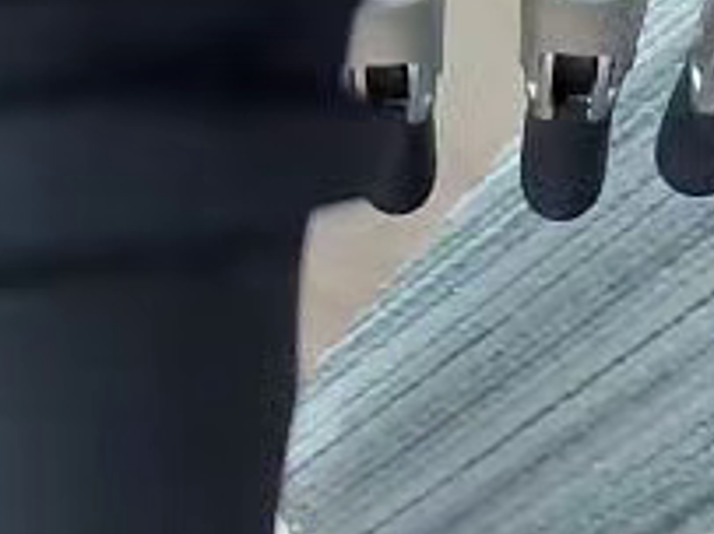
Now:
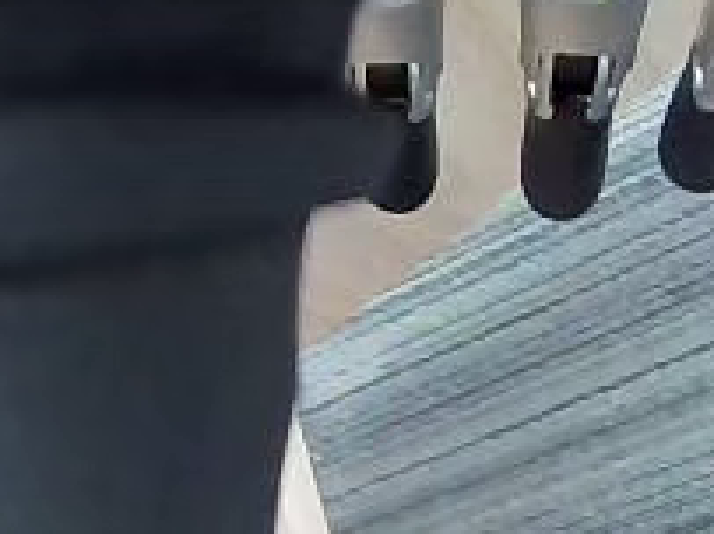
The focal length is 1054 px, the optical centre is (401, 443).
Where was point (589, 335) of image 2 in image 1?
[542, 344]
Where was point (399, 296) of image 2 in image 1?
[344, 347]
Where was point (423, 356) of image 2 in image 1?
[382, 400]
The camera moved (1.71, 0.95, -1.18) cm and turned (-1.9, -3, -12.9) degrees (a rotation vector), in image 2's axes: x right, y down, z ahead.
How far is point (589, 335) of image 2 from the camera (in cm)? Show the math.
Same point in image 1: (542, 344)
Lens distortion: small
Corrected for the turn = (542, 344) rotated by (1.9, 3, 12.9) degrees = (622, 349)
Shift in x = 622 - 589 = 33 px
Pixels from centre = 622 - 401 = 221 px
Depth = (focal length · move right - pixels from centre · move ahead) / shift = (1054 · 1.71 - 221 · (-1.18)) / 33 = (1802.34 - (-260.78)) / 33 = 2063.12 / 33 = 62.5 cm
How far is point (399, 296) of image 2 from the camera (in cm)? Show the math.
Same point in image 1: (344, 347)
Lens distortion: small
Corrected for the turn = (344, 347) rotated by (1.9, 3, 12.9) degrees = (426, 308)
Shift in x = 426 - 399 = 27 px
Pixels from centre = 426 - 401 = 25 px
Depth = (focal length · move right - pixels from centre · move ahead) / shift = (1054 · 1.71 - 25 · (-1.18)) / 27 = (1802.34 - (-29.5)) / 27 = 1831.84 / 27 = 67.8 cm
